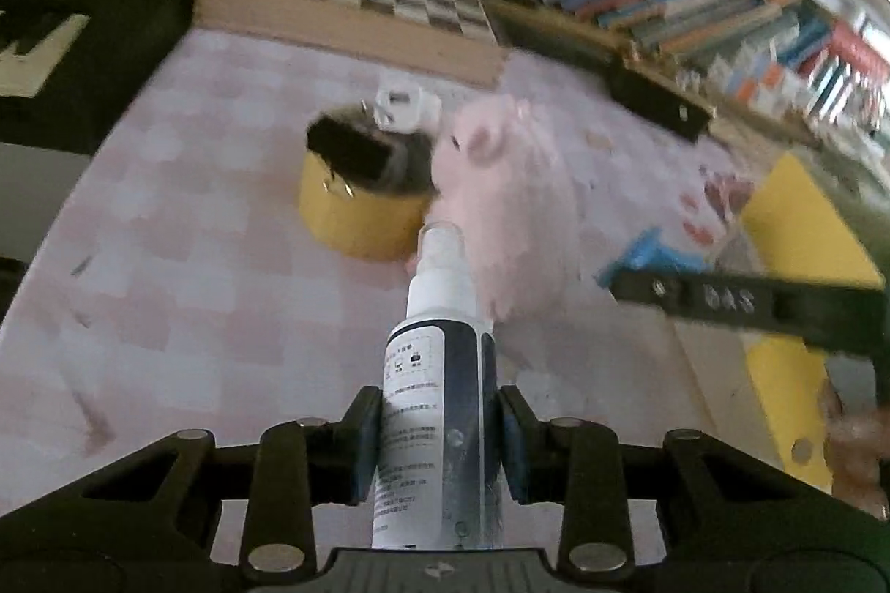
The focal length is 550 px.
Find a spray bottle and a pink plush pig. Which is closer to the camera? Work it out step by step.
Spray bottle: pixel (438, 491), depth ≈ 11.4 cm
Pink plush pig: pixel (503, 184), depth ≈ 24.3 cm
Depths: 11.4 < 24.3
Closer: spray bottle
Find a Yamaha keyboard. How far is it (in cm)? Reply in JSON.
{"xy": [19, 22], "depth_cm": 32.0}
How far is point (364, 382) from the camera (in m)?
0.238
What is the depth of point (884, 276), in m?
0.410
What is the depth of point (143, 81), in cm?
34.3
